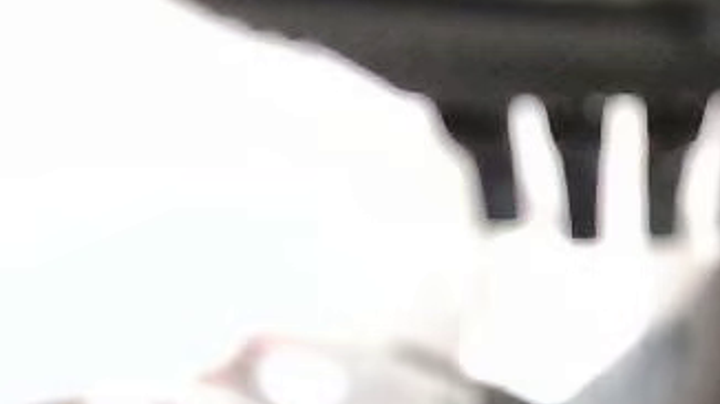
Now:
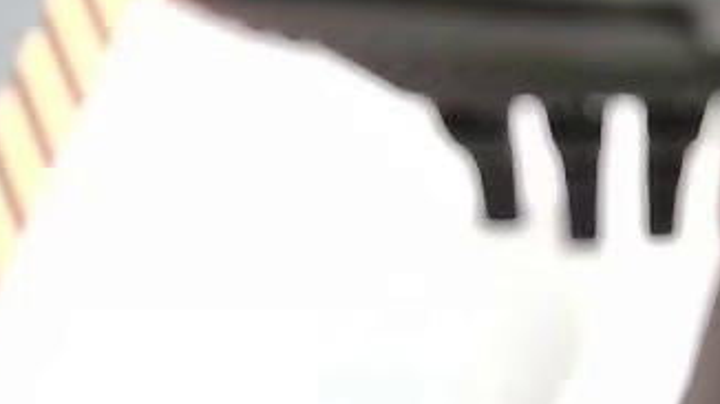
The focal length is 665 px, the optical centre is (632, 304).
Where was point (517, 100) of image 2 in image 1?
on the gripper
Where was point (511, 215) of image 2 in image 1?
on the gripper
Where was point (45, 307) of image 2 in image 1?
out of view
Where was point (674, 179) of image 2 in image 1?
on the gripper
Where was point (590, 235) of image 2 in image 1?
on the gripper
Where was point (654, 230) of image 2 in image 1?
on the gripper
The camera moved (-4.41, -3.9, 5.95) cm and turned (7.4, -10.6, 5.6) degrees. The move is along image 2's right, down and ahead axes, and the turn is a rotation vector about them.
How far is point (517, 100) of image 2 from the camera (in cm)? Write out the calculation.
Match in image 1: it moves with the camera, so can't triangulate
Depth by eye ≈ 6.3 cm
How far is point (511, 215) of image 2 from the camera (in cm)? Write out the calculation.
Match in image 1: it moves with the camera, so can't triangulate
Depth by eye ≈ 15.8 cm
